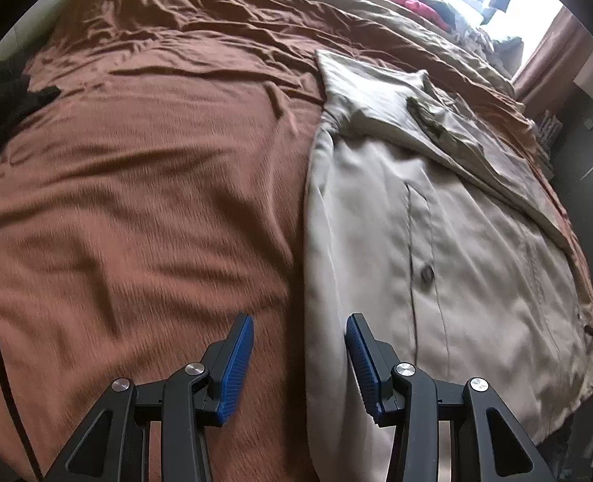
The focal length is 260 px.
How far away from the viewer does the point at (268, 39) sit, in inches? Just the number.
15.2

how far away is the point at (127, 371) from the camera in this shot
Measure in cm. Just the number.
9.2

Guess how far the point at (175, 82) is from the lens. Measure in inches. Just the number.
9.3

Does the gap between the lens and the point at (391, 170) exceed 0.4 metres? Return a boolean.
false

